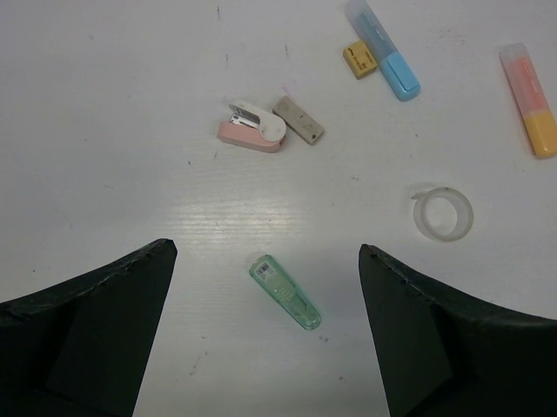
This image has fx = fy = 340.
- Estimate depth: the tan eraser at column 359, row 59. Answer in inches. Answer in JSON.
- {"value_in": 13.5}
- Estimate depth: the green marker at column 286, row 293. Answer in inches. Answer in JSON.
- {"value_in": 12.7}
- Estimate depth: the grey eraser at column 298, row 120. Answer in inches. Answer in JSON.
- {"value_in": 13.4}
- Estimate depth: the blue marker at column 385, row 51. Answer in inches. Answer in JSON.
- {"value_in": 13.4}
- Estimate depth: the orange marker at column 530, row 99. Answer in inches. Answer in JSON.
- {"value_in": 13.0}
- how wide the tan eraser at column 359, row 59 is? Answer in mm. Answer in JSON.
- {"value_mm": 24}
